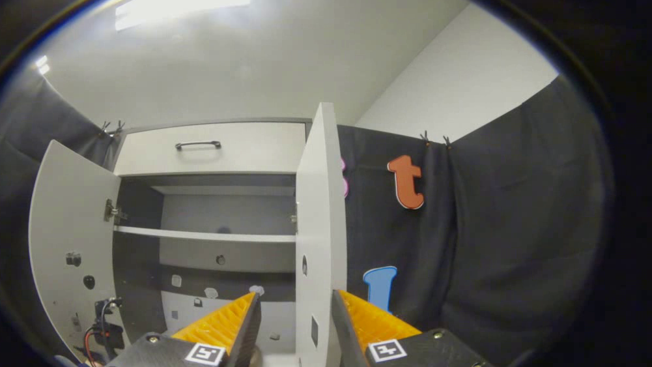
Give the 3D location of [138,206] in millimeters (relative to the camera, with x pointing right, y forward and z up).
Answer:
(-537, 427, -58)

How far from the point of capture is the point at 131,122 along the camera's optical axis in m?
1.924

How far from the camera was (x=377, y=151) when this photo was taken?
38.22 inches

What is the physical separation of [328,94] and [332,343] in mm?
2711

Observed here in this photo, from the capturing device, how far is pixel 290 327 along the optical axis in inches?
21.99

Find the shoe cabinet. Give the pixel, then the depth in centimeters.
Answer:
(214, 155), 42.3 centimeters

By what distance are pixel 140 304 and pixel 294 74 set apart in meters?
2.489

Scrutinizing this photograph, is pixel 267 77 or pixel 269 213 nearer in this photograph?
pixel 269 213

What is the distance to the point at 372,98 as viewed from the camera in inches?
101.08

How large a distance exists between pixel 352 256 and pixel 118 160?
85.4 cm

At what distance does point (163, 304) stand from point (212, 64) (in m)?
2.306

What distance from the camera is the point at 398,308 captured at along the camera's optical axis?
28.63 inches

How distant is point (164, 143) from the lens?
405 mm

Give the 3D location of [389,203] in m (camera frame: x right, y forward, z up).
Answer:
(0.273, 0.861, -0.088)

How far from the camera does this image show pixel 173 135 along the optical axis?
1.379ft

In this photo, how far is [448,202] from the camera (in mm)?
925

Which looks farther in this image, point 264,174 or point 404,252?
point 404,252

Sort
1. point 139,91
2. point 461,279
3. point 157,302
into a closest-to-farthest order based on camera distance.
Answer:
1. point 157,302
2. point 461,279
3. point 139,91
